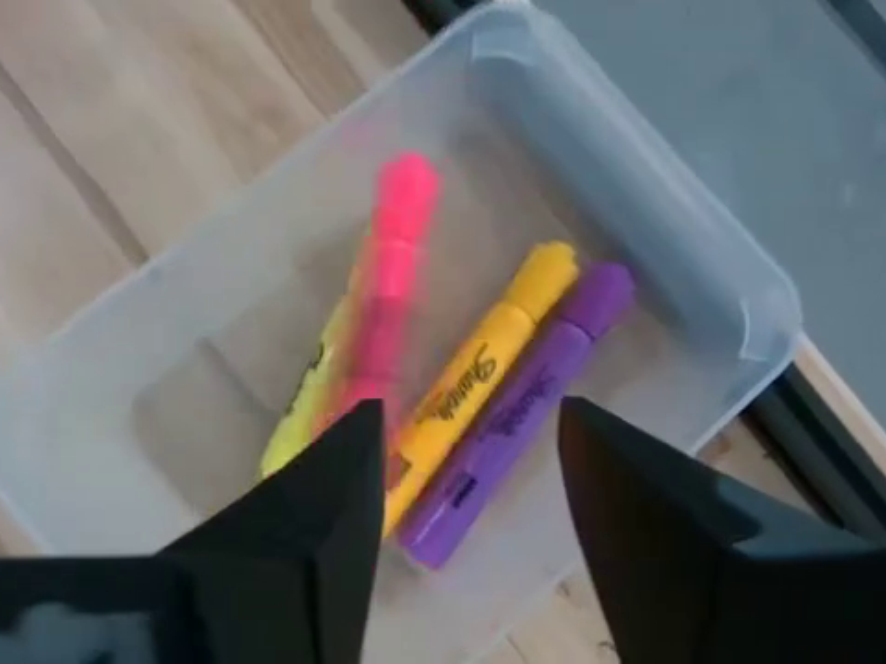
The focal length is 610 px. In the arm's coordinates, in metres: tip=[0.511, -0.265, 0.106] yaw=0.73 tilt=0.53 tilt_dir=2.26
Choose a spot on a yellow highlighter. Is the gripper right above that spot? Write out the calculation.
Yellow highlighter: pixel (475, 369)
Where the gripper would land: (453, 436)
Error right in the image ~ 0.007 m
Error up in the image ~ 0.022 m
Image right, in the arm's axes = (cos(yaw), sin(yaw)) = (cos(0.73), sin(0.73)) = (0.745, 0.667)
Image up, in the arm's axes = (-sin(yaw), cos(yaw)) = (-0.667, 0.745)
Move = error right * image right + error up * image up = 0.007 * (0.745, 0.667) + 0.022 * (-0.667, 0.745) = (-0.009, 0.021) m
New position = tip + move = (0.511, -0.265) + (-0.009, 0.021) = (0.502, -0.244) m
Distance to move = sqrt((-0.009)**2 + 0.021**2) = 0.023 m
Lined up (within 0.02 m)? 0.023 >= 0.02, so no
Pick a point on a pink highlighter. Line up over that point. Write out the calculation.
Pink highlighter: pixel (377, 303)
Where the gripper would land: (453, 436)
Error right in the image ~ -0.026 m
Error up in the image ~ 0.043 m
Image right, in the arm's axes = (cos(yaw), sin(yaw)) = (cos(0.73), sin(0.73)) = (0.745, 0.667)
Image up, in the arm's axes = (-sin(yaw), cos(yaw)) = (-0.667, 0.745)
Move = error right * image right + error up * image up = -0.026 * (0.745, 0.667) + 0.043 * (-0.667, 0.745) = (-0.048, 0.015) m
New position = tip + move = (0.511, -0.265) + (-0.048, 0.015) = (0.463, -0.250) m
Distance to move = sqrt((-0.048)**2 + 0.015**2) = 0.050 m
Lined up before the move (within 0.02 m)? 0.050 >= 0.02, so no
